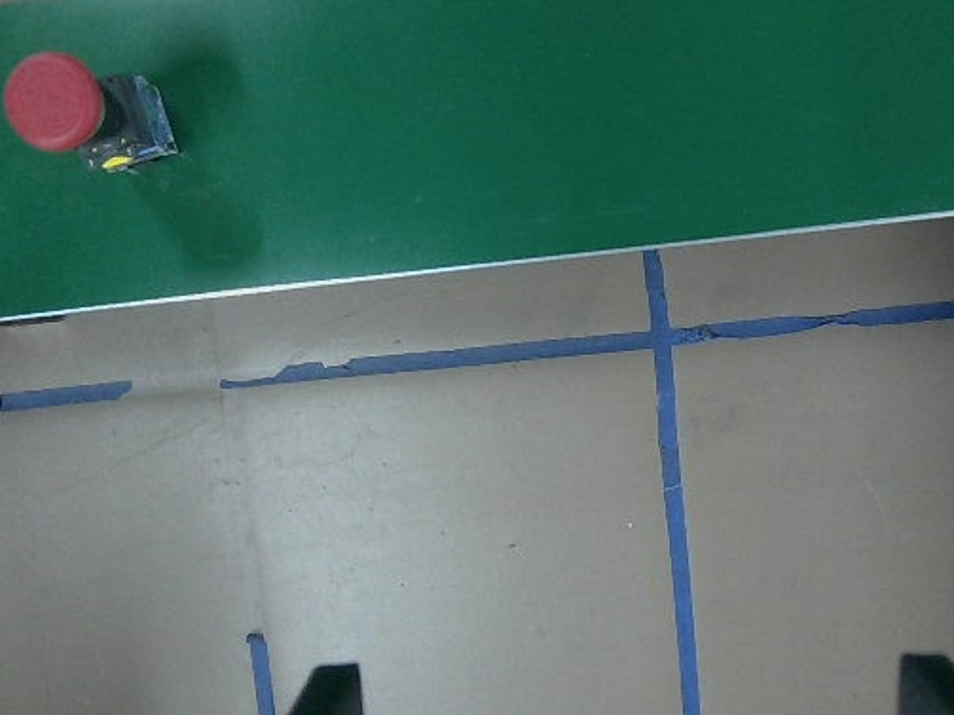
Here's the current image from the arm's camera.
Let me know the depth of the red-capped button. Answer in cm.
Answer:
35.6 cm
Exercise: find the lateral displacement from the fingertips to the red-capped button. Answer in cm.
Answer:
left by 21.8 cm
